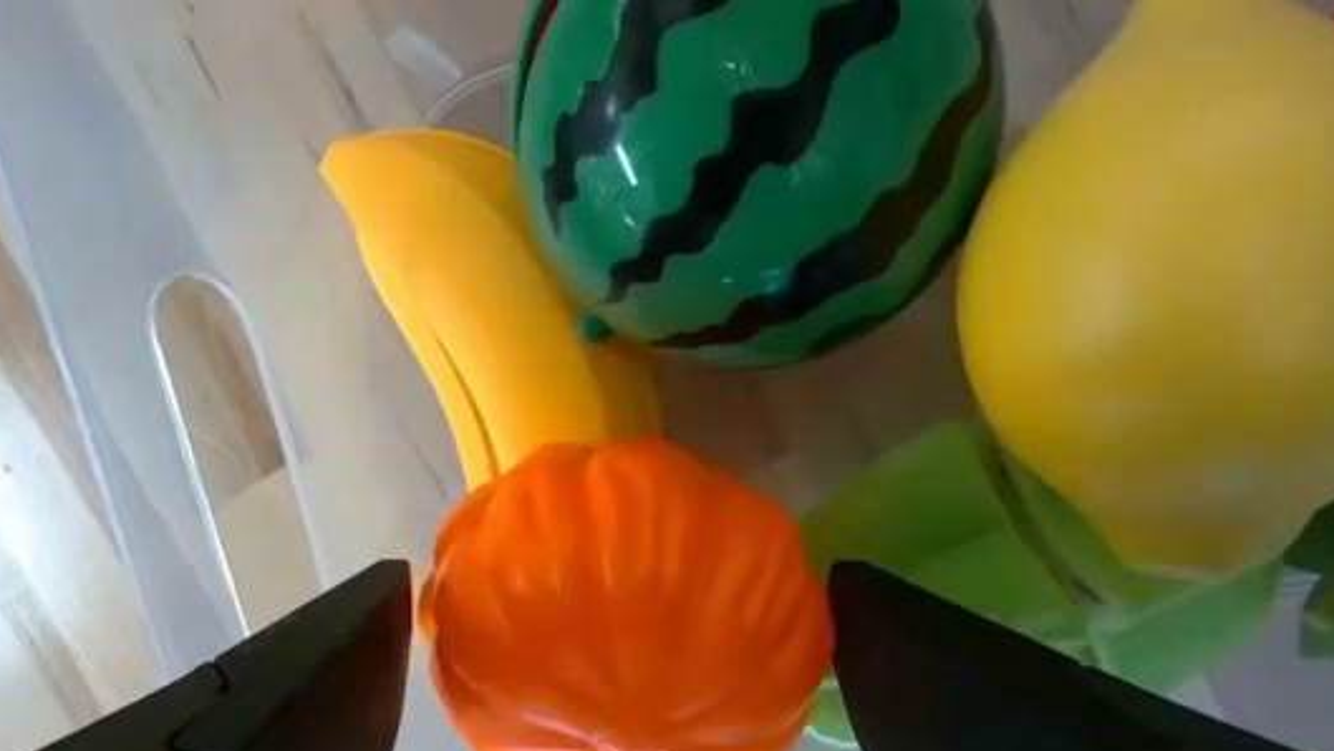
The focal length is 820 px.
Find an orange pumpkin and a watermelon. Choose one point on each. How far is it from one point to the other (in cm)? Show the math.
Orange pumpkin: at (621, 616), depth ≈ 9.5 cm
Watermelon: at (755, 137), depth ≈ 8.8 cm
Gap in the image plane ≈ 5.5 cm
Depth gap = 9.5 − 8.8 = 0.7 cm
Straight-line distance = √(gap in the image plane² + depth gap²) = √(5.5² + 0.7²) = 5.5 cm
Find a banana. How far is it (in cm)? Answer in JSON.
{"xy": [538, 389], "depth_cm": 12.1}
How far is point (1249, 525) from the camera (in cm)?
9.0
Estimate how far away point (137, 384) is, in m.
0.18
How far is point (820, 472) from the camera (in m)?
0.15
